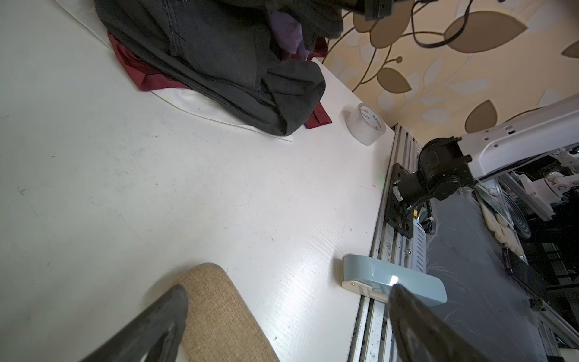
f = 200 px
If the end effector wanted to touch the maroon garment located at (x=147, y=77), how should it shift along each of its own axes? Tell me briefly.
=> Move the gripper 209 millimetres left, 81 millimetres up and 278 millimetres forward.
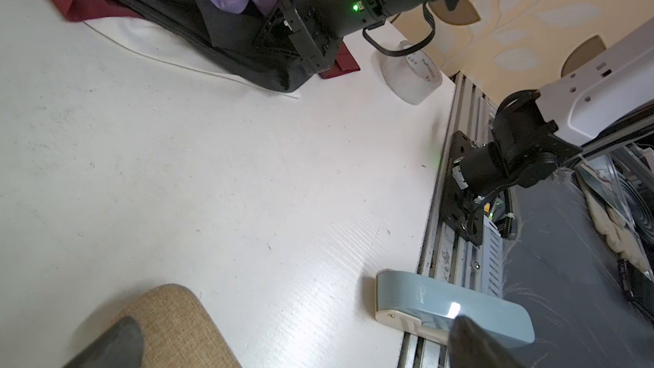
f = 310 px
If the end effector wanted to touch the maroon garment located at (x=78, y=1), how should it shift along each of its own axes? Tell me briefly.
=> Move the gripper 212 millimetres left, 81 millimetres up and 278 millimetres forward.
